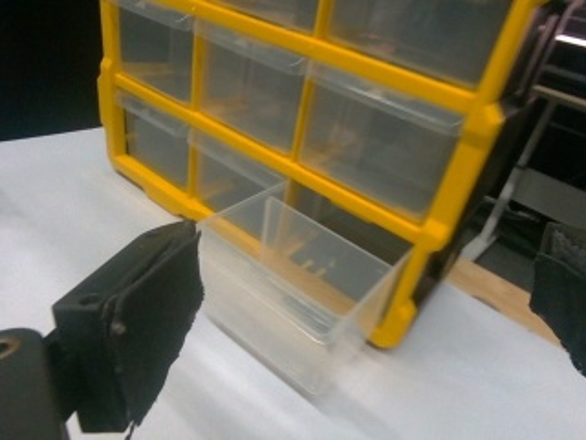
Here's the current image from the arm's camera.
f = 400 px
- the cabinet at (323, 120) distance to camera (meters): 0.295
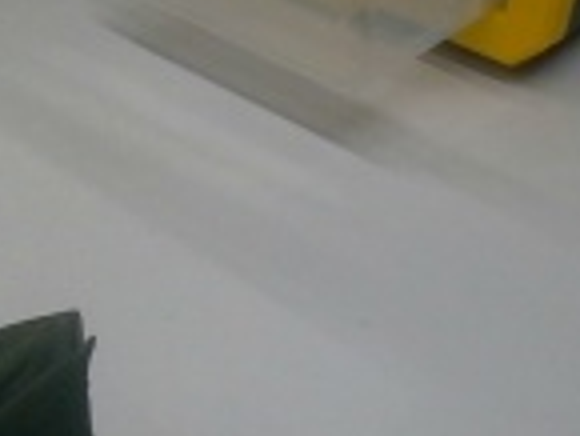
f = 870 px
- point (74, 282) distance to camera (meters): 0.217
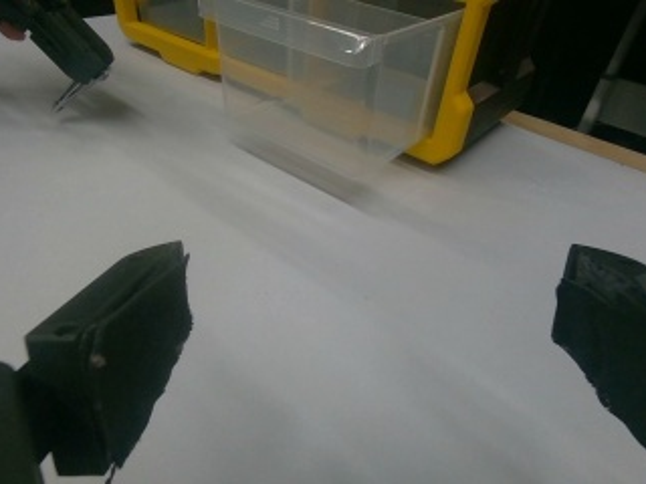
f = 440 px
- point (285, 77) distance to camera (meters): 0.244
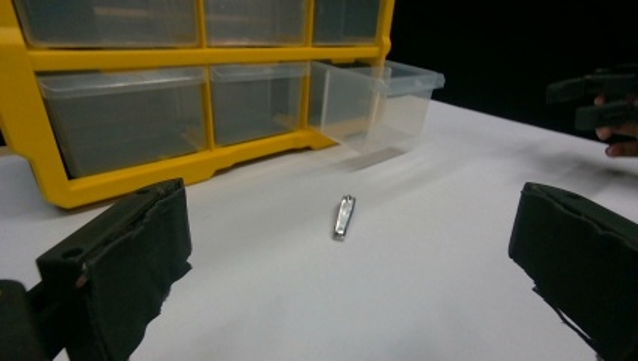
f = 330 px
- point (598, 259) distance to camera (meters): 0.069
